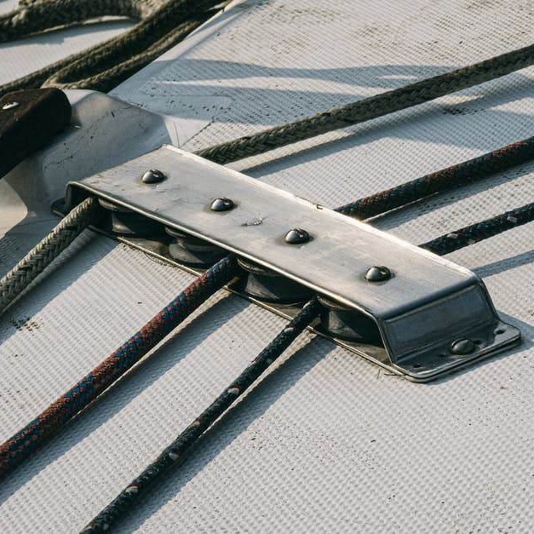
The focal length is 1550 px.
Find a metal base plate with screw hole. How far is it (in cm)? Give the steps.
Pixel: (312, 257)
Edges: (71, 183), (516, 342)
Span in the image = √((516 − 71)² + (342 − 183)²) = 473 px
Physical span ≈ 21.0 cm
Depth = focal length × physical span ÷ span in the image = 1550 × 21.0 ÷ 473 = 68.8 cm
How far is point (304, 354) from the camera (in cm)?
68.0
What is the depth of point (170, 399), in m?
0.667
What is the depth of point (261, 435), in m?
0.646
